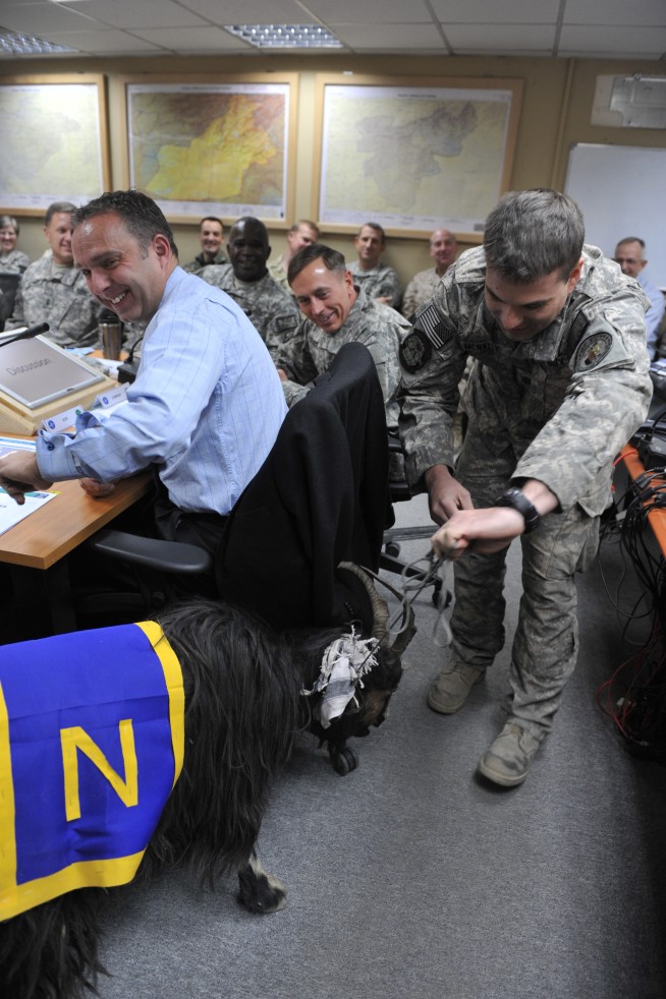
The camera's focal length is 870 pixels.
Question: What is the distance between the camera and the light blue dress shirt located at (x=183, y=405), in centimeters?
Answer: 190.3 centimeters

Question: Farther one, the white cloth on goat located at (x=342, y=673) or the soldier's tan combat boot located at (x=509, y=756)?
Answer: The soldier's tan combat boot

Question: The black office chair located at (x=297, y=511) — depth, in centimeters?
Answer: 185.1 centimeters

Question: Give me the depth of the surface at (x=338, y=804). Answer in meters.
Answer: 2.250 meters

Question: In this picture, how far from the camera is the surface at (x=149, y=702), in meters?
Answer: 1.540 meters

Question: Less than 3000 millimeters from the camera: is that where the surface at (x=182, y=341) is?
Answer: Yes

